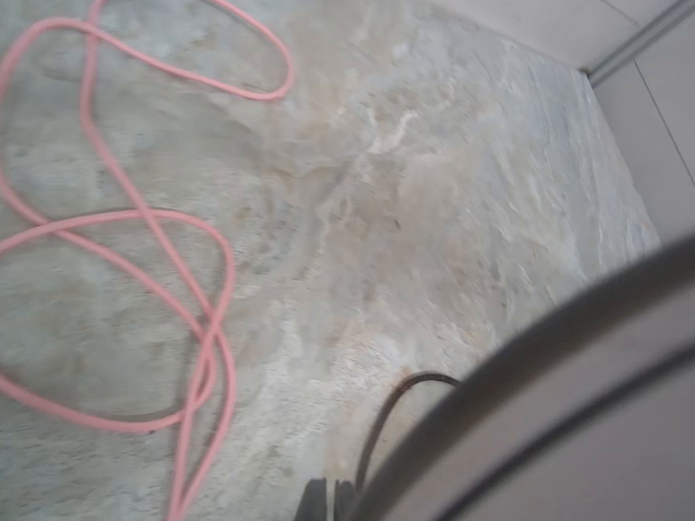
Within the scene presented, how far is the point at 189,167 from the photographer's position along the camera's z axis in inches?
8.41

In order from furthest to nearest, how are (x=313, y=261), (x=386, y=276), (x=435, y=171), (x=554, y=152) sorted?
(x=554, y=152), (x=435, y=171), (x=386, y=276), (x=313, y=261)

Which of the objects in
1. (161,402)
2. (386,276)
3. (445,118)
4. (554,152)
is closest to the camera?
(161,402)

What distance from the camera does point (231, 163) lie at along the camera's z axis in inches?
9.07

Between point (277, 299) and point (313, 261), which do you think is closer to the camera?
point (277, 299)

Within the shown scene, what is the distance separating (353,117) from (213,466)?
0.26 meters

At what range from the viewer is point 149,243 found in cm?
18.5

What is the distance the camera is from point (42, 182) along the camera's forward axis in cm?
17.0

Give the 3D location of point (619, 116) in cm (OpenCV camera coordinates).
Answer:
(47.8, -23.3, 67.3)

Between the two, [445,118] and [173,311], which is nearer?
[173,311]

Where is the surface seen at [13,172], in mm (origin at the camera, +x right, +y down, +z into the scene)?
(-165, -41, 165)

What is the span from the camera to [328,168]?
0.27 meters

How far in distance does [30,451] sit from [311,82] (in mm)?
286

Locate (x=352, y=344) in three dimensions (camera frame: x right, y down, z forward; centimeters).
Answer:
(0.2, 5.3, 22.6)

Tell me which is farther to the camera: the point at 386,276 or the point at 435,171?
the point at 435,171

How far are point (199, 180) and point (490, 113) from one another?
35.6 cm

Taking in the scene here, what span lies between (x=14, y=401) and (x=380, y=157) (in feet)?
0.91

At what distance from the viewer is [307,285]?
0.23m

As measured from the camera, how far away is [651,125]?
0.64m

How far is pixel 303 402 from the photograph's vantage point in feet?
0.64

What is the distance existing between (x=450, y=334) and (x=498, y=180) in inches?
7.61

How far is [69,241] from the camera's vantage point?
0.16 m

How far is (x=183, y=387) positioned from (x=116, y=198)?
0.337 ft
